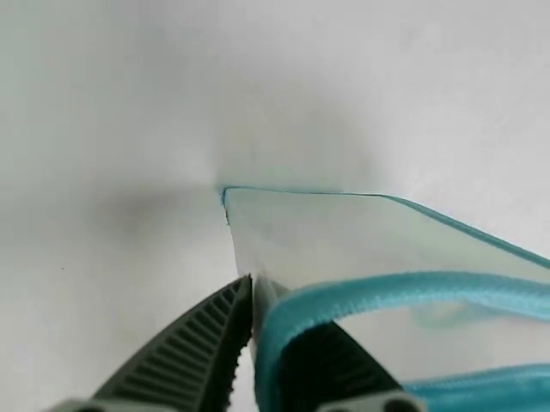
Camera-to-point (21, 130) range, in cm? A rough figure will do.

about 30cm

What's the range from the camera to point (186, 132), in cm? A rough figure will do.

about 32cm

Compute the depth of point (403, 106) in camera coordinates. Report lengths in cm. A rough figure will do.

about 34cm

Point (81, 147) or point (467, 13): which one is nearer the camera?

point (81, 147)

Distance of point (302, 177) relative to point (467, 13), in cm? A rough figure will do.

about 23cm

